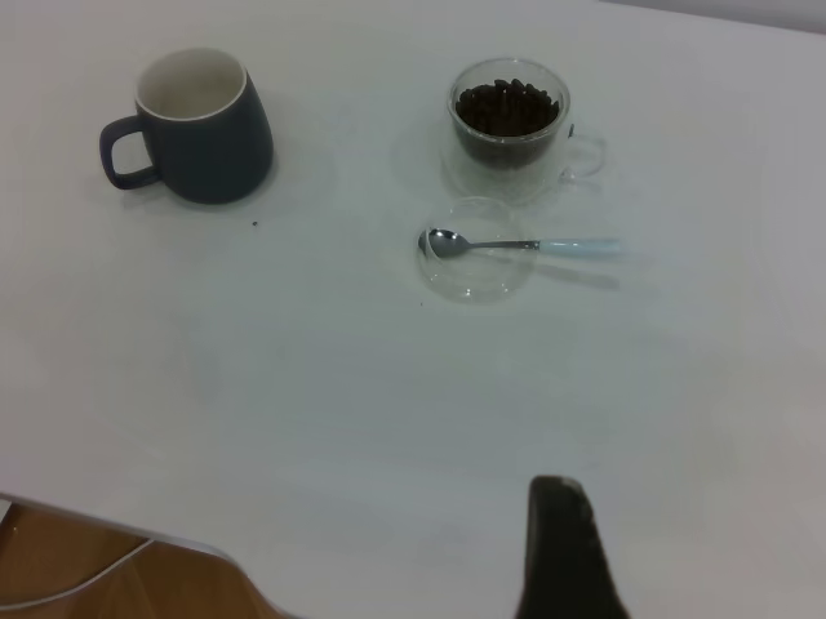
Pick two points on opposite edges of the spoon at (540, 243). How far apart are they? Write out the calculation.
Real size ≈ 14.5 cm
Edge pixels: (418, 243), (620, 243)
Apparent size = 620 − 418 = 202 px
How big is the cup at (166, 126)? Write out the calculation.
Real size ≈ 11.4 cm
Edge pixels: (106, 126), (269, 126)
Apparent size = 269 − 106 = 163 px
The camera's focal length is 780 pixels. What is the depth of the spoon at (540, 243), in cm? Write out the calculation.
Depth = focal length × real size ÷ apparent size = 780 × 14.5 ÷ 202 = 56.0 cm
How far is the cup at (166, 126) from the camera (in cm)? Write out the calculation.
Depth = focal length × real size ÷ apparent size = 780 × 11.4 ÷ 163 = 54.6 cm
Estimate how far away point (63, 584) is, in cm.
114.5
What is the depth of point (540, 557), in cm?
9.8
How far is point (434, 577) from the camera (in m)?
0.453
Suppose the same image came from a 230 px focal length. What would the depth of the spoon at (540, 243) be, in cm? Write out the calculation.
Depth = focal length × real size ÷ apparent size = 230 × 14.5 ÷ 202 = 16.5 cm
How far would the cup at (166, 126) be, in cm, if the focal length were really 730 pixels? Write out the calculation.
Depth = focal length × real size ÷ apparent size = 730 × 11.4 ÷ 163 = 51.1 cm
